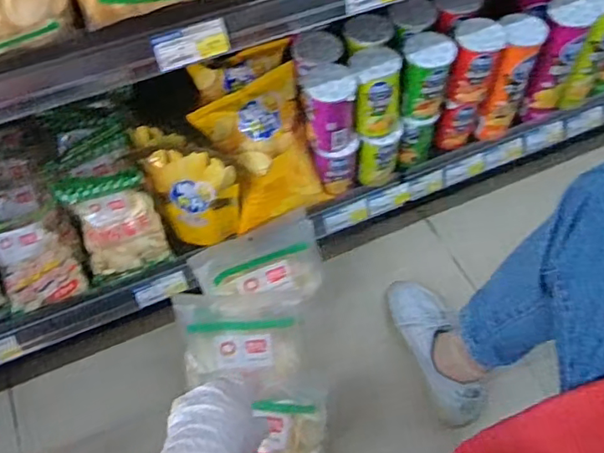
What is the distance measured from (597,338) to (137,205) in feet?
1.908

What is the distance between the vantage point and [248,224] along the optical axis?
2.811 feet

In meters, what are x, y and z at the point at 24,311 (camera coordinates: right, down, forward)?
(-0.387, 0.119, 0.789)

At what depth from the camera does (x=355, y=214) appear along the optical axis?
92.7cm

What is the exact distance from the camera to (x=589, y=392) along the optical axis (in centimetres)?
52.5

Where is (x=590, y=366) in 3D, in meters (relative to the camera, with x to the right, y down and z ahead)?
(0.275, 0.134, 0.540)

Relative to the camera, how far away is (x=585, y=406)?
0.521 metres

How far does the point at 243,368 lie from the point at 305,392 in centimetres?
9.4

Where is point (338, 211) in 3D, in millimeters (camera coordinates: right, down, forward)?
(59, -24, 918)

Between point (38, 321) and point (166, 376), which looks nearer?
point (38, 321)

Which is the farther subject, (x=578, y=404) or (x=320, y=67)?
(x=320, y=67)

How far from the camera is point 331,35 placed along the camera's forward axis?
2.684 ft

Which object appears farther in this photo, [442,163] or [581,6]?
[442,163]

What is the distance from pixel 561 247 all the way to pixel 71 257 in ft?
2.068

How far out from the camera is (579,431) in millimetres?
514

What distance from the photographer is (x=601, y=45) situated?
878 millimetres

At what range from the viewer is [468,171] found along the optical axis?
3.180ft

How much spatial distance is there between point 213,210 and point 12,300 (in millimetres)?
301

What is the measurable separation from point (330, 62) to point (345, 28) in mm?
70

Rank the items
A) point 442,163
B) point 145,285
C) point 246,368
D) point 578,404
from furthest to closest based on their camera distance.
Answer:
point 442,163, point 145,285, point 246,368, point 578,404

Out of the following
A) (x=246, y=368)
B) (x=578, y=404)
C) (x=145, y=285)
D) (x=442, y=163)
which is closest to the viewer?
(x=578, y=404)

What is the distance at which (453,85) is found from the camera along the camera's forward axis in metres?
0.842

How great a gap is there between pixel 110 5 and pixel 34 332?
51.5 cm
